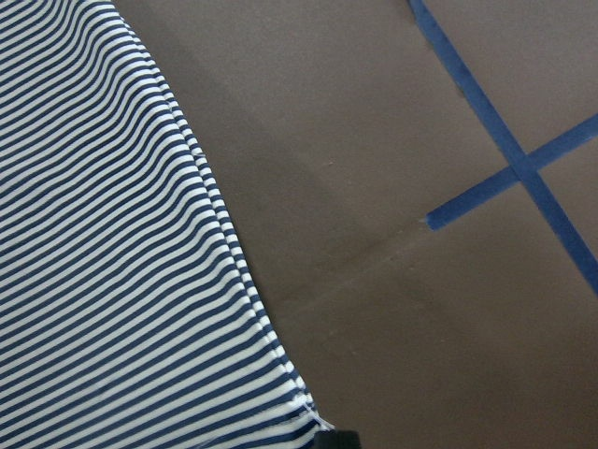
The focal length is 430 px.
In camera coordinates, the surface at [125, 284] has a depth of 20.8 cm.
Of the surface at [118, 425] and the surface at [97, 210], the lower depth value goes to the surface at [118, 425].
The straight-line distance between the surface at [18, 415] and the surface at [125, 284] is 8.0 cm.
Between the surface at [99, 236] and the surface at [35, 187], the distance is 5.0 cm.
